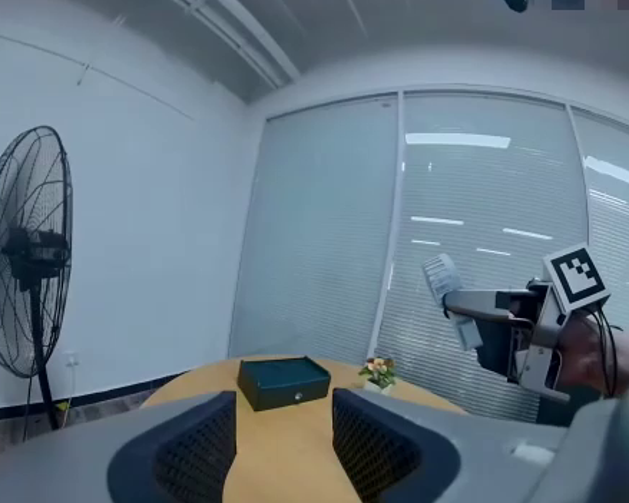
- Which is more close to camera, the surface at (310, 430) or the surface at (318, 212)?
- the surface at (310, 430)
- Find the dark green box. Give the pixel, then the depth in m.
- (284, 381), 0.513 m
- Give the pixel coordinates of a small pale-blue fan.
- not found
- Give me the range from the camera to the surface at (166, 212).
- 1.288 m
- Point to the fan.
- (446, 284)
